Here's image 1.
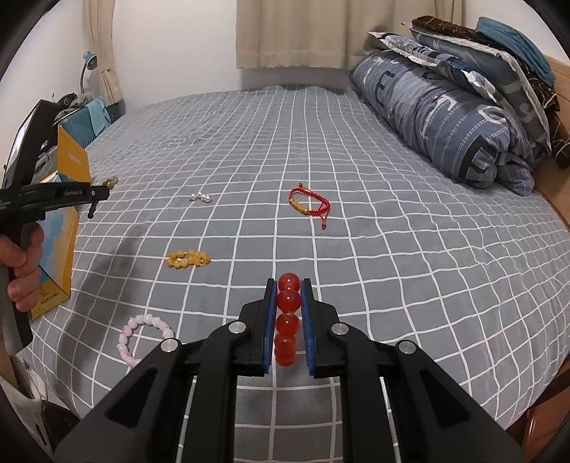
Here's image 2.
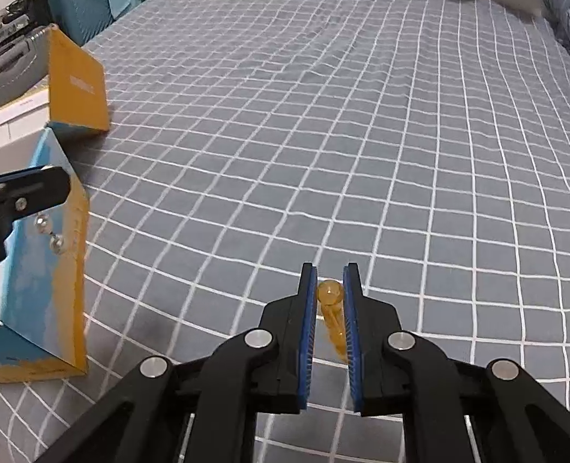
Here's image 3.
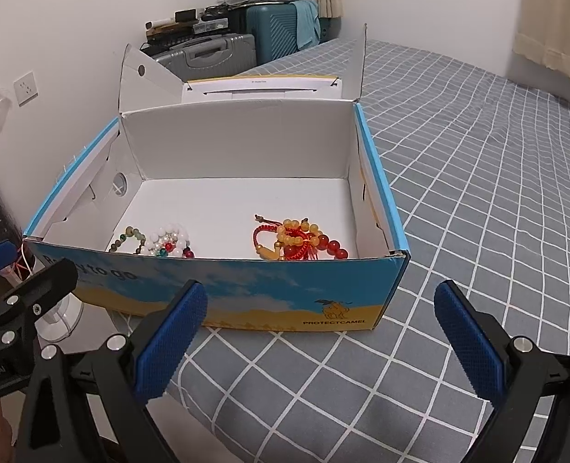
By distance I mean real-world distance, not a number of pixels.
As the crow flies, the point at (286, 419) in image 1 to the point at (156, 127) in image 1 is 106.2 centimeters.
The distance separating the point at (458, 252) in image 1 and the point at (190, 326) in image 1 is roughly 36.0 centimeters.
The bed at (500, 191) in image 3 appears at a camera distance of 36.7 centimeters.
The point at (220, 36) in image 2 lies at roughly 72.9 centimeters from the camera.
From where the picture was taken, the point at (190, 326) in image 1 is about 19.4 centimeters away.
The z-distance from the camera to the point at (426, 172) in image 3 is 40.8 centimeters.
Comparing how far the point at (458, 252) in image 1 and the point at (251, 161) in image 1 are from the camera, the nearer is the point at (458, 252) in image 1.
